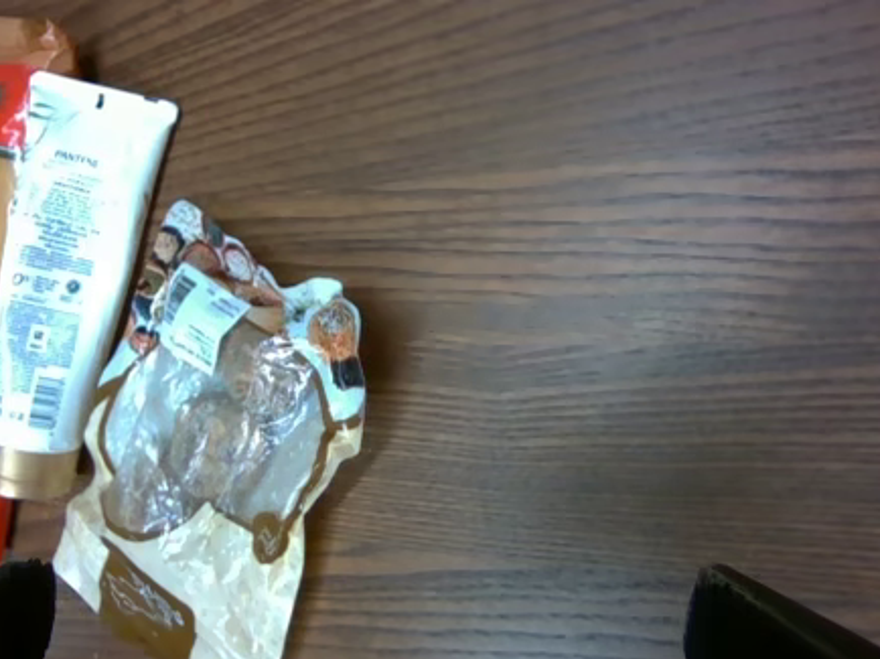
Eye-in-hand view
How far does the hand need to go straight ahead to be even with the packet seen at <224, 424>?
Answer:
18.3 centimeters
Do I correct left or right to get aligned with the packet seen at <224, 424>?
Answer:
Left
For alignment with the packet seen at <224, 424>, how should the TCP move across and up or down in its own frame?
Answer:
Left by 6.4 centimeters; down by 7.6 centimeters
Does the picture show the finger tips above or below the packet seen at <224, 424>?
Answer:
Below
